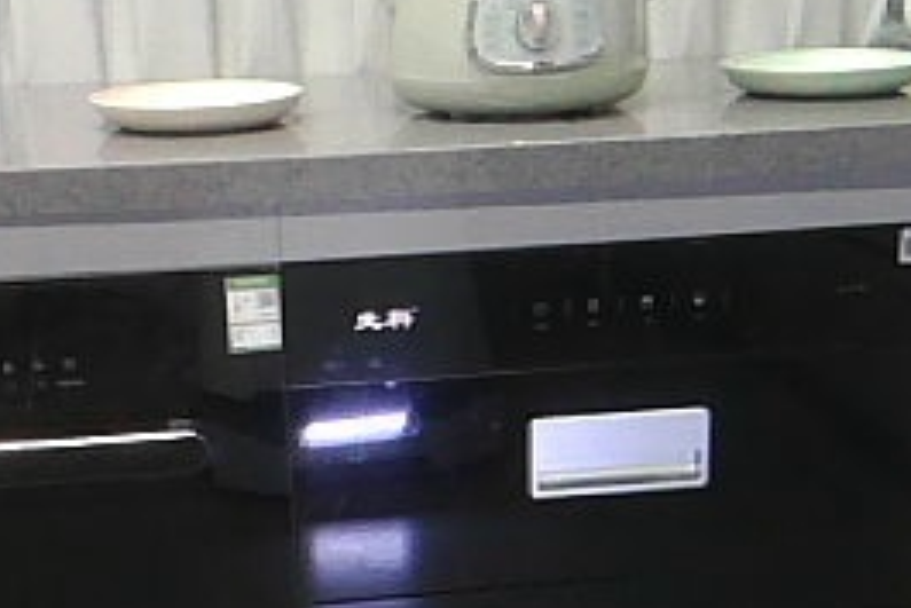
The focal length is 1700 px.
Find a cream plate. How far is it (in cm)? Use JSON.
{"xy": [201, 104], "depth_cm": 161.0}
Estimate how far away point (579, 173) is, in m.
1.426
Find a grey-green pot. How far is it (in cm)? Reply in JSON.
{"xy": [517, 32], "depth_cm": 148.1}
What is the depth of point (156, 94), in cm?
163.6
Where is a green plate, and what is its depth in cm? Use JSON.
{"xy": [826, 70], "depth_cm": 160.5}
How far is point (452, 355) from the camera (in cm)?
147.3
